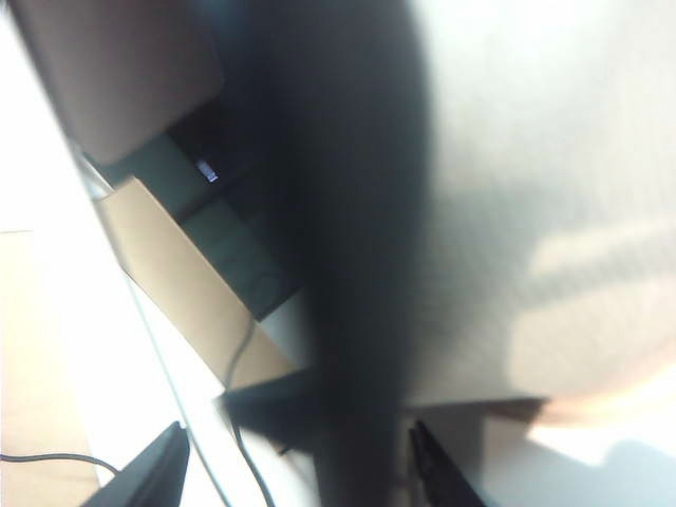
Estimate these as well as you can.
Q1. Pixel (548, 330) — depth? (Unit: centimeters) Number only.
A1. 8.9

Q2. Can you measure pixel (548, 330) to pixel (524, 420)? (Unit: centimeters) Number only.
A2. 2.0

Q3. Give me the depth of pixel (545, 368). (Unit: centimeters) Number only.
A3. 9.1

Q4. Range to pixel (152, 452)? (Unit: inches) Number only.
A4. 3.4

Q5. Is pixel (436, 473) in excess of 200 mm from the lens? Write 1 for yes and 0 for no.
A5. 0

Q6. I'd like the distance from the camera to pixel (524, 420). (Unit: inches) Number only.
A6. 3.8

